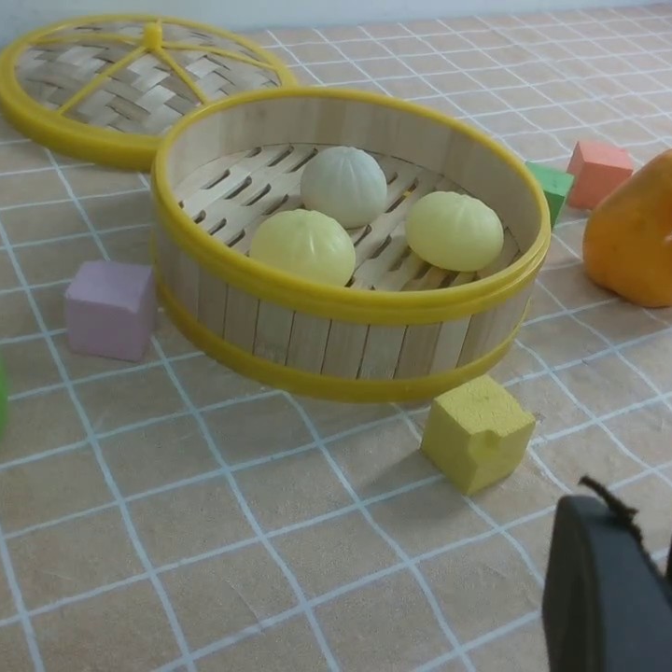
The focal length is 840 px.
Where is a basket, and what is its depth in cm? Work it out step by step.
Position in the image: (384, 339)
Edge pixels: (155, 218), (537, 272)
Apparent span = sqrt((537 - 155)^2 + (272 - 218)^2) = 386 px
True span ≈ 19.8 cm
Distance = focal length * true span / apparent span = 840 * 19.8 / 386 = 43.1 cm
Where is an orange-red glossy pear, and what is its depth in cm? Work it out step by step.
Position in the image: (653, 244)
Edge pixels: (651, 160), (658, 307)
Apparent span = sqrt((658 - 651)^2 + (307 - 160)^2) = 147 px
True span ≈ 8.7 cm
Distance = focal length * true span / apparent span = 840 * 8.7 / 147 = 49.7 cm
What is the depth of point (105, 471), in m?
0.38
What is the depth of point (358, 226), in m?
0.50
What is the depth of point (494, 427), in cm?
38.2
